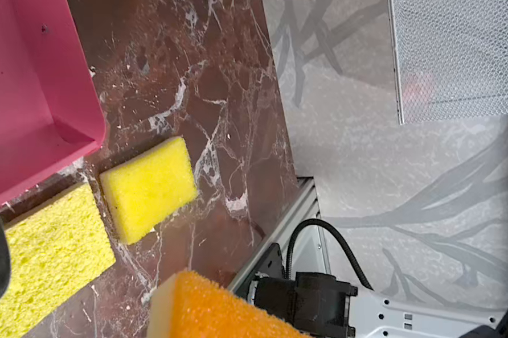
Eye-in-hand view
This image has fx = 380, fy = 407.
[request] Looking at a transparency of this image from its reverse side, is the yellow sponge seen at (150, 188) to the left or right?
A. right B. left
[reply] A
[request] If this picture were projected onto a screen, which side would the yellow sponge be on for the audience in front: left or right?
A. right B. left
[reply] B
